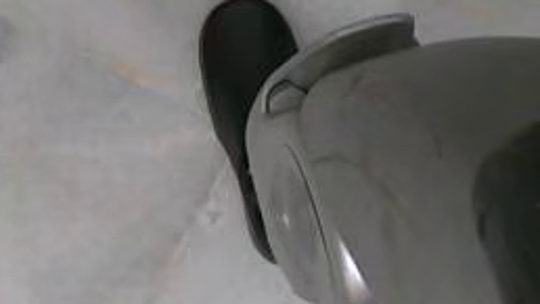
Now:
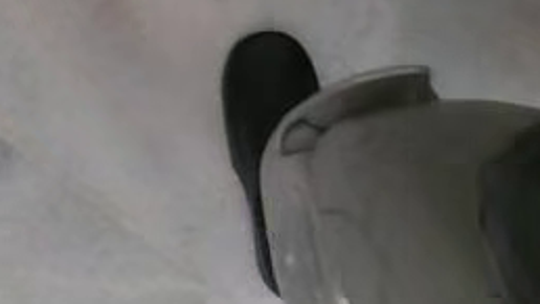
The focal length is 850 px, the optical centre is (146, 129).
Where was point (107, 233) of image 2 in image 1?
[123, 94]
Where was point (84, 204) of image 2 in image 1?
[95, 68]
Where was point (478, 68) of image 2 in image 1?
out of view
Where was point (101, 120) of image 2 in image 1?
out of view
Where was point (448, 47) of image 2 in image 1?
out of view
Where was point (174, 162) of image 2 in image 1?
[179, 8]
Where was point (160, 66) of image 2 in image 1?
out of view
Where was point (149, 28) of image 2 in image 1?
out of view
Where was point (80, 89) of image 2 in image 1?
out of view
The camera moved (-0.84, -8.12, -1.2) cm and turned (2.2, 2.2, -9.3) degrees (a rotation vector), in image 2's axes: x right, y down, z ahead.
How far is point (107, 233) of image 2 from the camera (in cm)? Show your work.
In image 1: (123, 94)
Lens distortion: small
With the camera's turn undone = (123, 94) rotated by (-2.2, -2.2, 9.3) degrees = (94, 121)
Parallax in y = 121 − 233 = -112 px
Pixels from centre = 121 − 129 = -8 px
Depth = (focal length × move down − pixels from centre × move ahead) / parallax = (850 × (-8.12) − (-8) × (-1.2)) / (-112) = (-6902 − 9.6) / (-112) = -6911.6 / (-112) = 61.7 cm
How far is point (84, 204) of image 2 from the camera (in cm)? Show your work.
In image 1: (95, 68)
Lens distortion: small
With the camera's turn undone = (95, 68) rotated by (-2.2, -2.2, 9.3) degrees = (70, 90)
Parallax in y = 90 − 204 = -114 px
Pixels from centre = 90 − 129 = -39 px
Depth = (focal length × move down − pixels from centre × move ahead) / parallax = (850 × (-8.12) − (-39) × (-1.2)) / (-114) = (-6902 − 46.8) / (-114) = -6948.8 / (-114) = 61.0 cm
